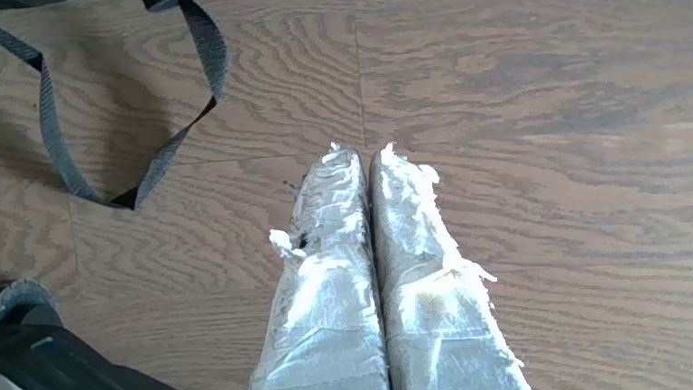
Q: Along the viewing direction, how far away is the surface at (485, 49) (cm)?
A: 56.3
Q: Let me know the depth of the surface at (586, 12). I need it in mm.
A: 559
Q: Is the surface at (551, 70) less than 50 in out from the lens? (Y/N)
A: Y.
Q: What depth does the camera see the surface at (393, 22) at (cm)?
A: 56.4
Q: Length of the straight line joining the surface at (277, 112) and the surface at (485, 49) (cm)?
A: 20.8
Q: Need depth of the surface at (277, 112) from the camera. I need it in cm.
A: 57.1
